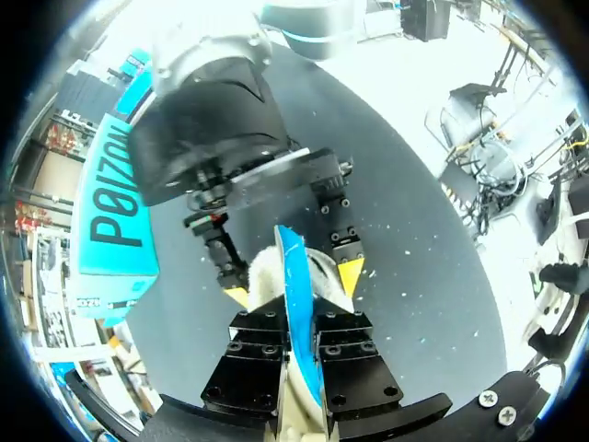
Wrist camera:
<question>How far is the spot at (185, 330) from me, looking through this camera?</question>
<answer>220 mm</answer>
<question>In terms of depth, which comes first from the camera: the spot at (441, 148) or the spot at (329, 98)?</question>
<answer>the spot at (329, 98)</answer>
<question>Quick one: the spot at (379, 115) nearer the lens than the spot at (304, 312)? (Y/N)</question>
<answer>N</answer>
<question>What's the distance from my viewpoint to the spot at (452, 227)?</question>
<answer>141 mm</answer>
